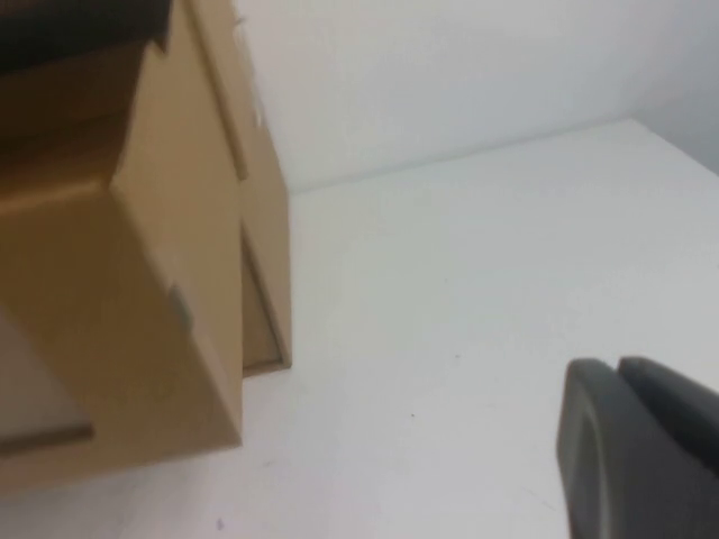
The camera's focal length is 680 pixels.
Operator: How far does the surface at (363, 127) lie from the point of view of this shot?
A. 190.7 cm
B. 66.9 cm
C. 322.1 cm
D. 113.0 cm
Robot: B. 66.9 cm
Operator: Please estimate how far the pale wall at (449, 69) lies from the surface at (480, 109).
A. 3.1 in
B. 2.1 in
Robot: B. 2.1 in
